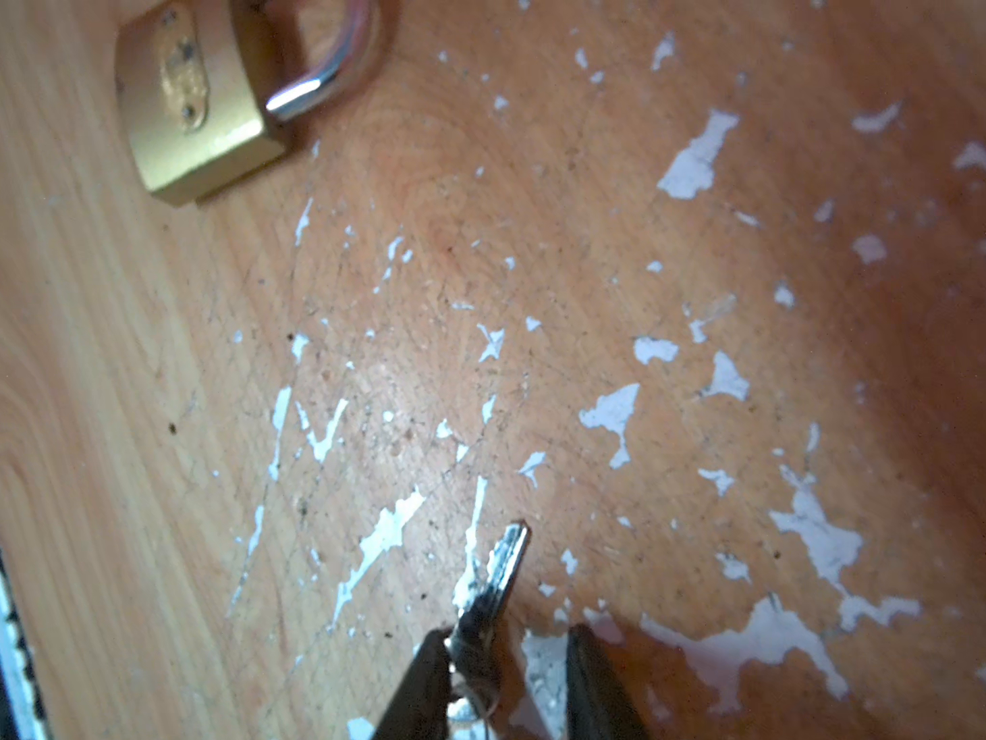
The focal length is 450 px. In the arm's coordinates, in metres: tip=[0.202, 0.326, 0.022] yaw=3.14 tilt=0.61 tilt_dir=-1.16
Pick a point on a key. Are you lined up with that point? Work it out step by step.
Key: pixel (493, 582)
Where the gripper would land if it went straight down: (513, 632)
Error right in the picture ≈ -0.004 m
Error up in the picture ≈ 0.010 m
Picture right, in the arm's axes = (cos(yaw), sin(yaw)) = (cos(3.14), sin(3.14)) = (-1.000, 0.002)
Picture up, in the arm's axes = (-sin(yaw), cos(yaw)) = (-0.002, -1.000)
Move = error right × picture right + error up × picture up = -0.004 × (-1.000, 0.002) + 0.010 × (-0.002, -1.000) = (0.004, -0.010) m
New position = tip + move = (0.202, 0.326) + (0.004, -0.010) = (0.206, 0.316) m
Distance to move = √(0.004² + (-0.010)²) = 0.011 m
Lined up (within 0.02 m)? 0.011 < 0.02, so yes
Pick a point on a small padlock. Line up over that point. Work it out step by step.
Small padlock: pixel (191, 118)
Where the gripper would land if it went straight down: (513, 632)
Error right in the picture ≈ -0.080 m
Error up in the picture ≈ 0.117 m
Picture right, in the arm's axes = (cos(yaw), sin(yaw)) = (cos(3.14), sin(3.14)) = (-1.000, 0.002)
Picture up, in the arm's axes = (-sin(yaw), cos(yaw)) = (-0.002, -1.000)
Move = error right × picture right + error up × picture up = -0.080 × (-1.000, 0.002) + 0.117 × (-0.002, -1.000) = (0.080, -0.117) m
New position = tip + move = (0.202, 0.326) + (0.080, -0.117) = (0.282, 0.209) m
Distance to move = √(0.080² + (-0.117)²) = 0.142 m
Lined up before moving (within 0.02 m)? 0.142 ≥ 0.02, so no
